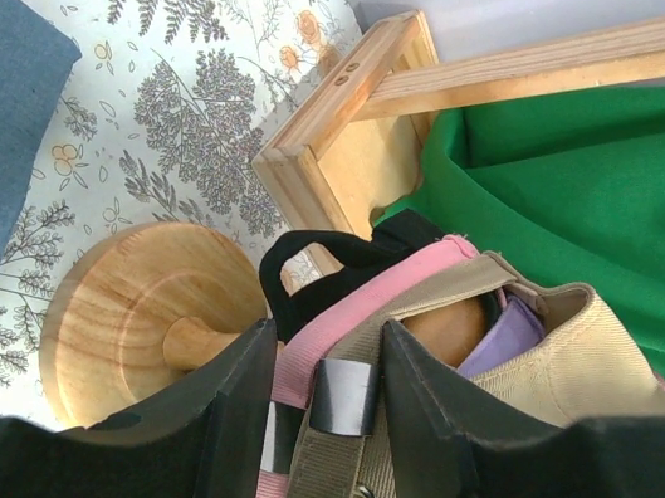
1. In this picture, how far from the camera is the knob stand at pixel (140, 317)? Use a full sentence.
The camera is separated from the knob stand at pixel (140, 317) by 27.8 centimeters.
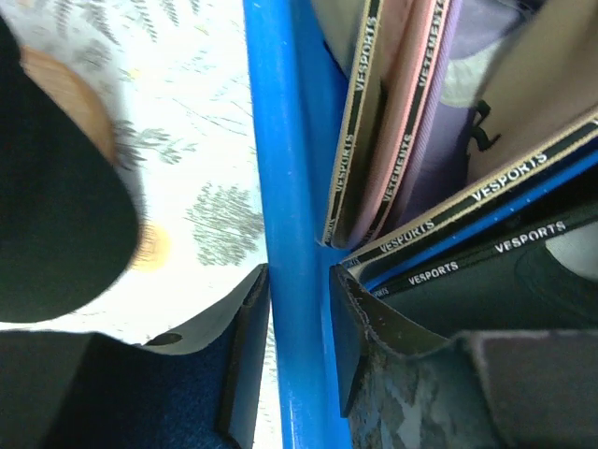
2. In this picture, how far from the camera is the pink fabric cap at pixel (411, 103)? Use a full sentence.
The camera is separated from the pink fabric cap at pixel (411, 103) by 11.1 centimeters.
